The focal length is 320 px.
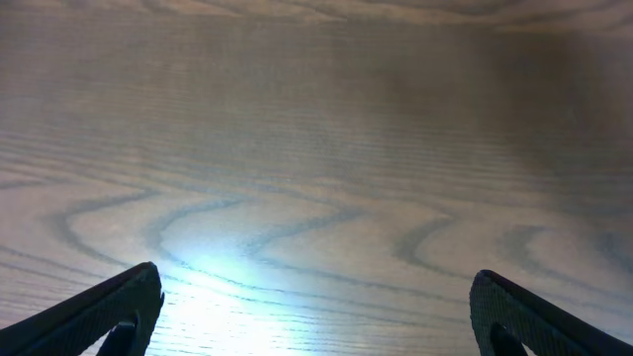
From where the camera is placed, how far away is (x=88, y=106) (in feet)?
1.041

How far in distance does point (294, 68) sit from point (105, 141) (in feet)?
0.653

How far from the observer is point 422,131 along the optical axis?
0.296 m

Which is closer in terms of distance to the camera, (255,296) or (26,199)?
(255,296)

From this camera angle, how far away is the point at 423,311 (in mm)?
283

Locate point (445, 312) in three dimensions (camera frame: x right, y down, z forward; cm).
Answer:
(11.7, 12.1, 28.2)

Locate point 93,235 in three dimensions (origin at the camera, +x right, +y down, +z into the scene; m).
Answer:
(-0.212, 0.057, 0.307)

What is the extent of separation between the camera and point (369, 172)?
296mm

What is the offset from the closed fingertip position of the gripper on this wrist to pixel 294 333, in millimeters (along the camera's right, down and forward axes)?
(-17, 107, 194)

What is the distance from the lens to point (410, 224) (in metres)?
0.290

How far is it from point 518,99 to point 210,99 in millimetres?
289

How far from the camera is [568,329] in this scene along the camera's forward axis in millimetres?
62

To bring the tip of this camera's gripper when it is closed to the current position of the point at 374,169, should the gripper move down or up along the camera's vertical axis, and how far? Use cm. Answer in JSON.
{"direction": "up", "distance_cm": 4.1}

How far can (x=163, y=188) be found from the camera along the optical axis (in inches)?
12.05

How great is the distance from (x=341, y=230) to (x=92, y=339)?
0.238 meters

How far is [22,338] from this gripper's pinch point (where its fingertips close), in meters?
0.064

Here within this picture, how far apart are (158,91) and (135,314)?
0.281 m

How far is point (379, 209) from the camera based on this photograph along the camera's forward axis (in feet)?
0.960

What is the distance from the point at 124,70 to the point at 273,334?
294mm

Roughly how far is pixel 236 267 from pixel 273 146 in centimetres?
11.7

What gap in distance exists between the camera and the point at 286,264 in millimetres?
294

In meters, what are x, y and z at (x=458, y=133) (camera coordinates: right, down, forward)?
(0.133, -0.039, 0.294)

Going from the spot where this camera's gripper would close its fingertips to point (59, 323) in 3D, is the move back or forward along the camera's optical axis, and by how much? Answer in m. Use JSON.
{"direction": "back", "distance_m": 0.035}

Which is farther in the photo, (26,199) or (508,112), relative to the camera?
(26,199)
